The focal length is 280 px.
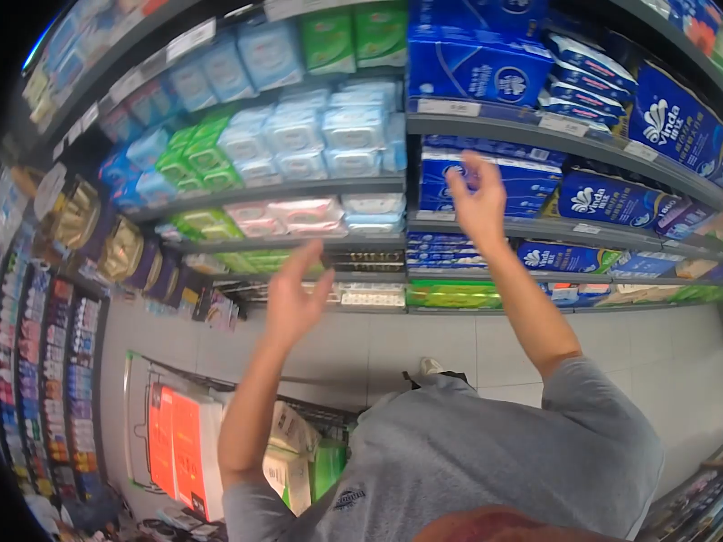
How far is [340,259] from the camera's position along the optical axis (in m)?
1.04

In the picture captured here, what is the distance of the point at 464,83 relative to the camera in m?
0.33

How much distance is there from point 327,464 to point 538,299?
0.68 meters

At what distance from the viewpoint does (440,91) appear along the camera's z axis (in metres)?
0.36

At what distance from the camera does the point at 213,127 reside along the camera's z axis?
1.731 feet

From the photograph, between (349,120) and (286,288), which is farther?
(349,120)

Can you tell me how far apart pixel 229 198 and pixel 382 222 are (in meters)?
0.43

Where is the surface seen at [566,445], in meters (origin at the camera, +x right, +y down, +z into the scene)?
(0.175, 0.153, 0.158)

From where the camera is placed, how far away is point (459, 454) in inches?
8.94

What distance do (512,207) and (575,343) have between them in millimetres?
430

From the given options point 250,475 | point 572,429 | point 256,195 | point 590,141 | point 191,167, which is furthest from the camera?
point 256,195

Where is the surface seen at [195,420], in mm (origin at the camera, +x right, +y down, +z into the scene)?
(-449, 379, 560)

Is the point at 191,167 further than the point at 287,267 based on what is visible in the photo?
Yes

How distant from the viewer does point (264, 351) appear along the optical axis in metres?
0.33

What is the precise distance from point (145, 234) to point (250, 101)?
649 mm

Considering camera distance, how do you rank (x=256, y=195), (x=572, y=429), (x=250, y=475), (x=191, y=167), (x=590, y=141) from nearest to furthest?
(x=572, y=429) < (x=250, y=475) < (x=590, y=141) < (x=191, y=167) < (x=256, y=195)

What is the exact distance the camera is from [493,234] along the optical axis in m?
0.35

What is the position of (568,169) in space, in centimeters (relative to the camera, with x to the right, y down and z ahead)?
(47.8, -25.0, 49.5)

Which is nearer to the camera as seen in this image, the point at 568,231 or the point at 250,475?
the point at 250,475

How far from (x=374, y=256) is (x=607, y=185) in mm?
812

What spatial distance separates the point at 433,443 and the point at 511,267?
25.3 cm

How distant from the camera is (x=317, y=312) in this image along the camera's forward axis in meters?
0.35

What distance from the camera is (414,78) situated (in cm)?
34.3
